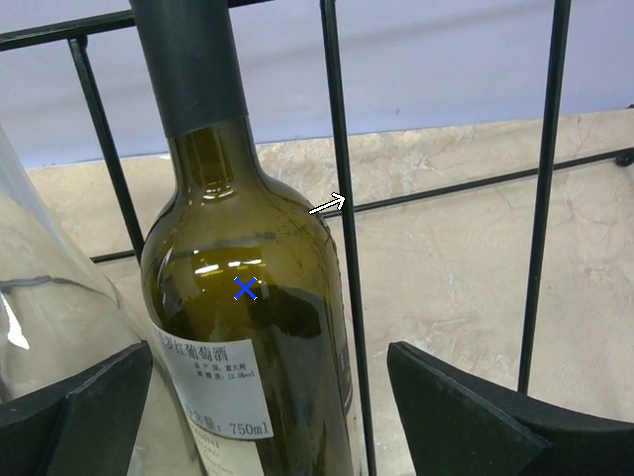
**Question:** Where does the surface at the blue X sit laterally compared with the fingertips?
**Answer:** Left: 0.7 cm

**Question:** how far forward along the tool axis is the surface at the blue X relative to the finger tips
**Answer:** 0.7 cm

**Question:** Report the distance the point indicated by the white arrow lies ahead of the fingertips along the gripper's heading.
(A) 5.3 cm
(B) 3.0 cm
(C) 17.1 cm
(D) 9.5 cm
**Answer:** A

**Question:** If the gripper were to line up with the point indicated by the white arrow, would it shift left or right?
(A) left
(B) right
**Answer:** B

